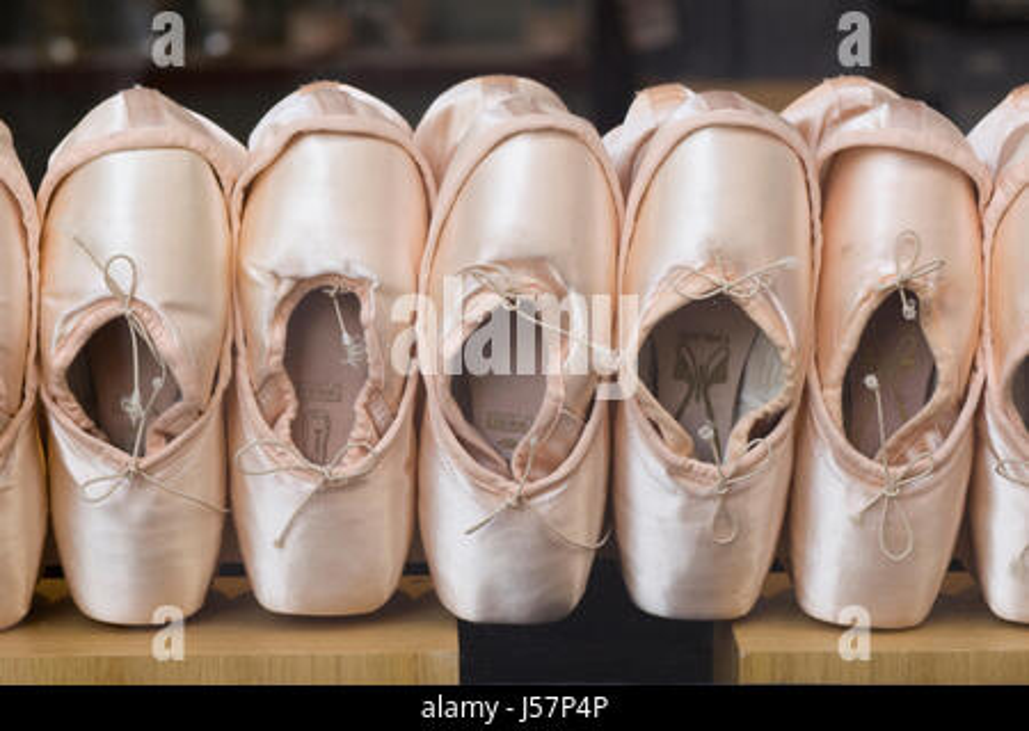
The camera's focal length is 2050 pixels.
The width across the pink satin pointe shoe at <886, 357> works out to 2.5 inches.
From the lens, the pink satin pointe shoe at <886, 357> is about 34.6 inches away.
The longest measurement of the pink satin pointe shoe at <886, 357> is around 8.7 inches.
